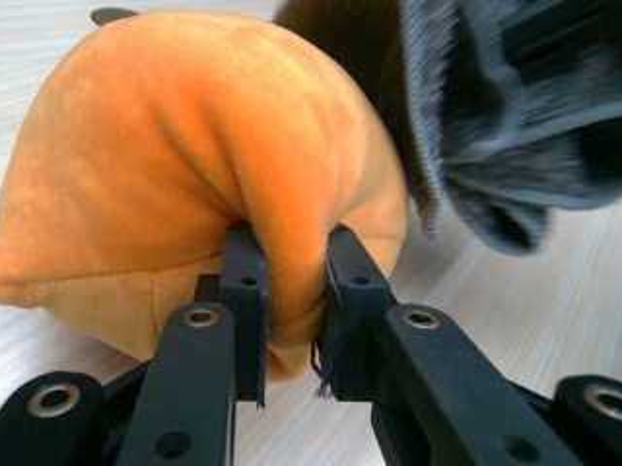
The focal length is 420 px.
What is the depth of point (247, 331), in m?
0.078
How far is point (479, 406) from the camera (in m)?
0.052
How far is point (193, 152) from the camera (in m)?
0.086
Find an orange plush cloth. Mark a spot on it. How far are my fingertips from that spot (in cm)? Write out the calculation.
Where the fingertips would meet: at (284, 261), depth ~ 11.4 cm
Orange plush cloth: at (201, 125), depth ~ 8.4 cm
Ahead = object depth - fingertip depth = 8.4 - 11.4 = -3.0 cm
Right of the fingertips ~ -1.9 cm
Down from the fingertips ~ -2.9 cm
Total distance = sqrt(ahead**2 + right**2 + down**2) = sqrt((-3.0)**2 + (-1.9)**2 + (-2.9)**2) = 4.6 cm
